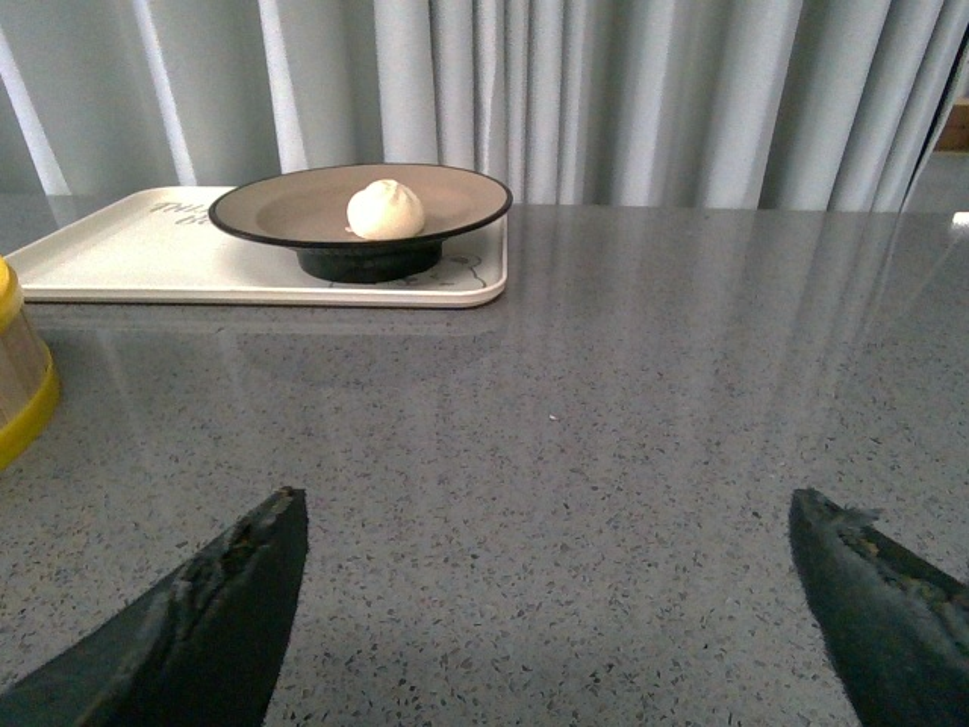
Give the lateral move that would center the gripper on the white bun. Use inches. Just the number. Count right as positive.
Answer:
-3.3
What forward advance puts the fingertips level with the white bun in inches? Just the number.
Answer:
14.5
